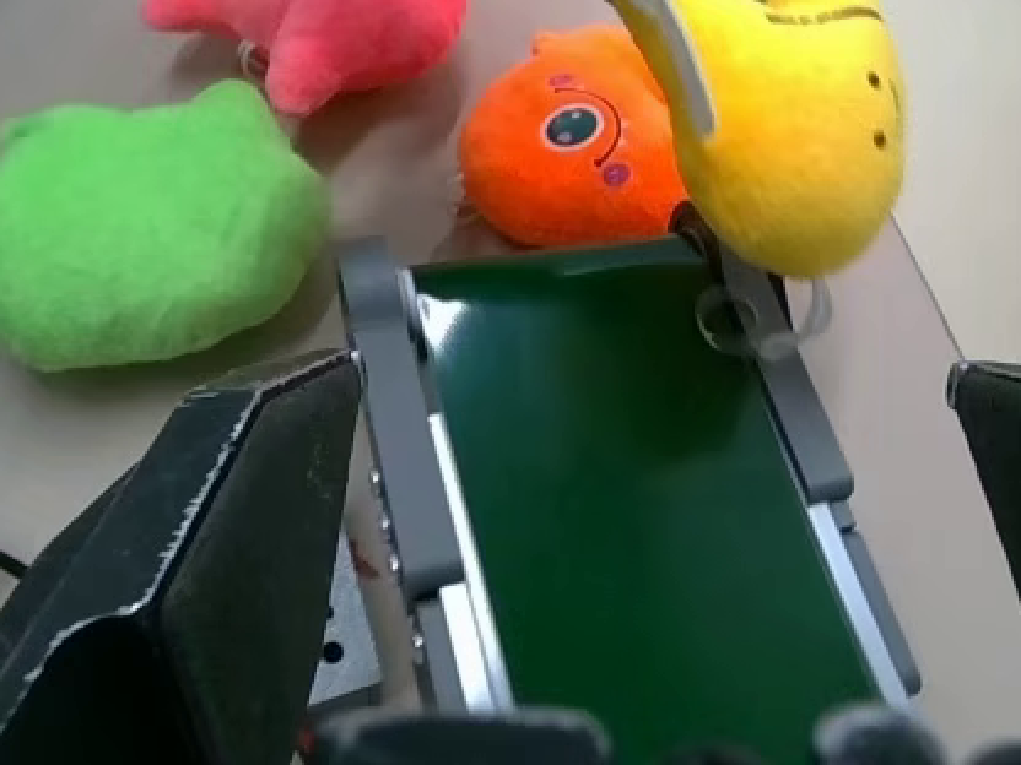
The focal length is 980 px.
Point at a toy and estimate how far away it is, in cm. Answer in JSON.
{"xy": [126, 236], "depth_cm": 24.8}
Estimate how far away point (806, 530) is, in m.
0.227
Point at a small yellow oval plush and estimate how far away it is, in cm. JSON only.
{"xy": [781, 82], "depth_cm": 19.1}
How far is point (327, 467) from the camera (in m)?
0.093
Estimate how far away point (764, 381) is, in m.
0.243
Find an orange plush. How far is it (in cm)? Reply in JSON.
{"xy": [568, 143], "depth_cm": 29.6}
